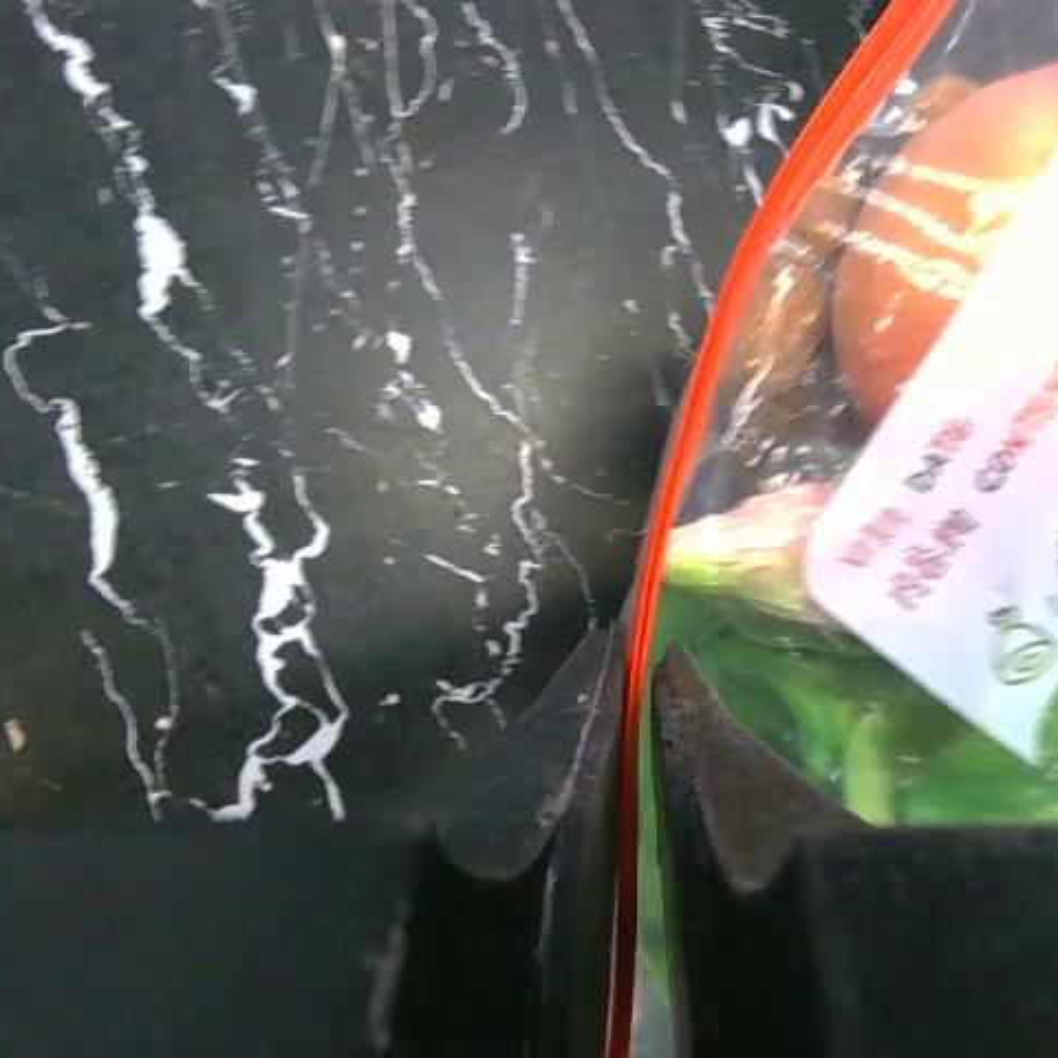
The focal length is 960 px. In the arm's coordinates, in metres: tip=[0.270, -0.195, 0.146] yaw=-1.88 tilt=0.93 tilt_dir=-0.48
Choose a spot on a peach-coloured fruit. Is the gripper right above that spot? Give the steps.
Peach-coloured fruit: at (933, 232)
Going straight down, the gripper lands at: (636, 658)
Gap right in the image: about 0.043 m
Gap up in the image: about 0.065 m
Image right, in the arm's axes = (cos(yaw), sin(yaw)) = (cos(-1.88), sin(-1.88)) = (-0.304, -0.953)
Image up, in the arm's axes = (-sin(yaw), cos(yaw)) = (0.953, -0.304)
Move = gap right * image right + gap up * image up = 0.043 * (-0.304, -0.953) + 0.065 * (0.953, -0.304) = (0.049, -0.061) m
Goal = tip + move = (0.270, -0.195) + (0.049, -0.061) = (0.319, -0.256) m
Distance to move = sqrt(0.049^2 + (-0.061)^2) = 0.078 m
Lined up (within 0.02 m)? 0.078 >= 0.02, so no
